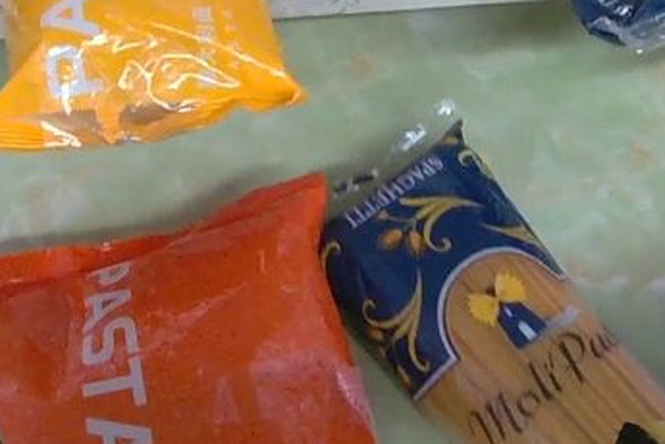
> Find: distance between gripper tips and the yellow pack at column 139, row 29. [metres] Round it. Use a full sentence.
Distance from the claw tips to the yellow pack at column 139, row 29 is estimated at 0.14 m.
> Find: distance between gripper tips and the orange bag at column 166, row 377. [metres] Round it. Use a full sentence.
Distance from the claw tips to the orange bag at column 166, row 377 is estimated at 0.11 m.
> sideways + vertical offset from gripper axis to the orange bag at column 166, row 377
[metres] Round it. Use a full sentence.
Aligning the claw with the orange bag at column 166, row 377 in the tool frame takes 0.04 m left and 0.07 m down.
